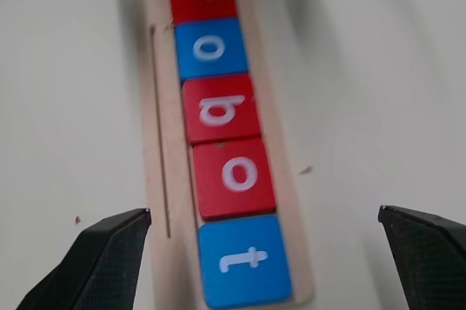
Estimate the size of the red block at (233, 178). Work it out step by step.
True size ≈ 2.8 cm
Edges: (228, 141), (238, 215)
Apparent size = √((238 - 228)² + (215 - 141)²) = 75 px
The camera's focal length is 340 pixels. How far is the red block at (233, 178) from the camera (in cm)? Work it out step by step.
Depth = focal length · true size / apparent size = 340 · 2.8 / 75 = 12.7 cm
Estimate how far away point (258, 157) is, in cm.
12.5
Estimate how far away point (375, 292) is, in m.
0.122
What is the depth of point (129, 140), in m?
0.138
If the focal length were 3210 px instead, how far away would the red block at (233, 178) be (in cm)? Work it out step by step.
Depth = focal length · true size / apparent size = 3210 · 2.8 / 75 = 119.8 cm
